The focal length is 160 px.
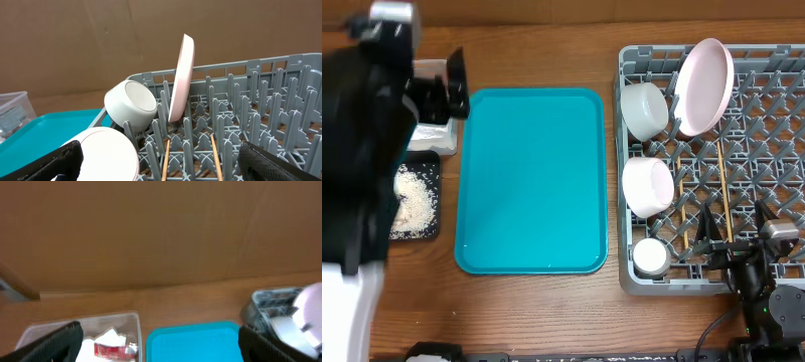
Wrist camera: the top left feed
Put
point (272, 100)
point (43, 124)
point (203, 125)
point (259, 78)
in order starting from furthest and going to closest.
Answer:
point (43, 124), point (259, 78), point (203, 125), point (272, 100)

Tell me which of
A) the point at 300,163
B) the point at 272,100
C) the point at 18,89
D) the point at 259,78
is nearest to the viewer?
the point at 300,163

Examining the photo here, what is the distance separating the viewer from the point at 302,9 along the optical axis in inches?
18.77

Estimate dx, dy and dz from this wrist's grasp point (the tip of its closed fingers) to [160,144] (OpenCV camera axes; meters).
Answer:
(0.002, 0.064, 0.202)

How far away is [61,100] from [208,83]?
0.60 m

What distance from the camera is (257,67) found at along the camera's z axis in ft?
1.40

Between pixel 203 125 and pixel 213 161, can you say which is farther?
pixel 203 125

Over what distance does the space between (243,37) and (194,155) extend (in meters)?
0.43

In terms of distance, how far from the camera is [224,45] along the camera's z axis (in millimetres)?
553

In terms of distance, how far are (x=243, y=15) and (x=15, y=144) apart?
0.77 m

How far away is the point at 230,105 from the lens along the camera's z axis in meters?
0.42

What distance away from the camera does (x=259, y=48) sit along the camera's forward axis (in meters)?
0.54

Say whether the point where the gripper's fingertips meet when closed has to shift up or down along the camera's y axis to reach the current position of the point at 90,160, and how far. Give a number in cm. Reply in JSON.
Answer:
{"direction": "down", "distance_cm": 5.2}

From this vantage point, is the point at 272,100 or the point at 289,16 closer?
the point at 272,100

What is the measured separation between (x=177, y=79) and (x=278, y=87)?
298 millimetres

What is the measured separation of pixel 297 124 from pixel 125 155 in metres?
0.26

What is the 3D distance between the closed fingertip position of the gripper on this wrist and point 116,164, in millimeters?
142

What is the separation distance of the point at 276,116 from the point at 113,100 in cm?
31.0

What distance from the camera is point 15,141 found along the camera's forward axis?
457 millimetres

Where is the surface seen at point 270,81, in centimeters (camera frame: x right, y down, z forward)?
(30.1, -2.2, 44.0)

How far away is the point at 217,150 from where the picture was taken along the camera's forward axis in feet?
0.95

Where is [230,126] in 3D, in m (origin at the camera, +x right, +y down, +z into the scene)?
(0.149, 0.079, 0.344)

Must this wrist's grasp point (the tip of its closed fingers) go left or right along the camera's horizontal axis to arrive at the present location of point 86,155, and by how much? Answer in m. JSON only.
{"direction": "left", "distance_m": 0.092}

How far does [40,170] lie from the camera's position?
0.06 m

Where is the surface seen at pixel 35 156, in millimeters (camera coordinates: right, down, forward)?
(-299, 160, 389)

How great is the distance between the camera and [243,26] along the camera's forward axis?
20.46 inches

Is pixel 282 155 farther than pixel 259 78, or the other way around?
pixel 259 78
